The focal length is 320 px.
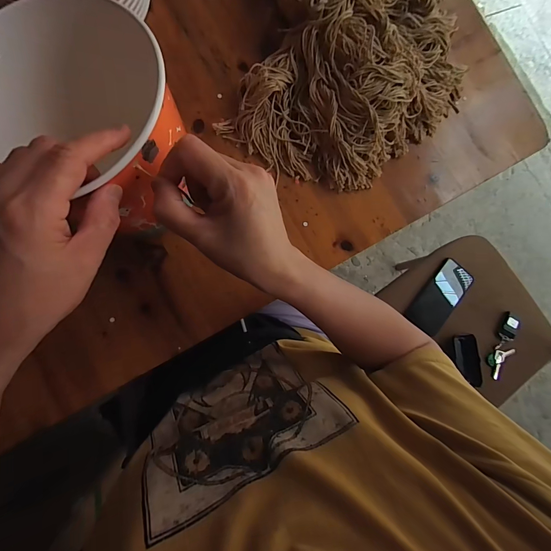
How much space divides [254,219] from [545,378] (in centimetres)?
139.7

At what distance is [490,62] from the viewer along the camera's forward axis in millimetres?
410

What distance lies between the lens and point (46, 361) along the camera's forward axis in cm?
33.9

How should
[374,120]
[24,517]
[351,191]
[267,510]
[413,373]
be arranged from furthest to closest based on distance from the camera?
1. [24,517]
2. [351,191]
3. [374,120]
4. [413,373]
5. [267,510]

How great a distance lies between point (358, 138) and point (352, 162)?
0.089 feet

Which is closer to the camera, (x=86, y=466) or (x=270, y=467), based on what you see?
(x=270, y=467)

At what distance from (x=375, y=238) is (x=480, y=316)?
17.74 inches

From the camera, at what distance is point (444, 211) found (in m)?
1.119

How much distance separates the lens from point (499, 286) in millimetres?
685

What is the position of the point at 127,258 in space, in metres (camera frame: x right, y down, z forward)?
(-0.163, -0.019, 0.354)

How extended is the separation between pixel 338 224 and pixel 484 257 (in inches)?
18.82

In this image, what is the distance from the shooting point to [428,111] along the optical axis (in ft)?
1.233

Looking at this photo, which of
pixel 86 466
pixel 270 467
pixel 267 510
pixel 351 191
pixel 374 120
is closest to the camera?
pixel 267 510

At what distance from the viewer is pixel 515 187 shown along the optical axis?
1.131 m

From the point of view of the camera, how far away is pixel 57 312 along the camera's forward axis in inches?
7.46

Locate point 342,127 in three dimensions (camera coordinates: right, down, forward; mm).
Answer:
(76, -169, 358)

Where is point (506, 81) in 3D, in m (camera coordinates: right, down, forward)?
(0.307, -0.259, 0.414)

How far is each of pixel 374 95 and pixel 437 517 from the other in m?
0.366

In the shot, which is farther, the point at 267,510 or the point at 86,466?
the point at 86,466

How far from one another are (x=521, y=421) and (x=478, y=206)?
0.785 metres

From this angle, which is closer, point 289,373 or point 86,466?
point 289,373

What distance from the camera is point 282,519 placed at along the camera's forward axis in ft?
0.657

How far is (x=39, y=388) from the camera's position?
0.341m
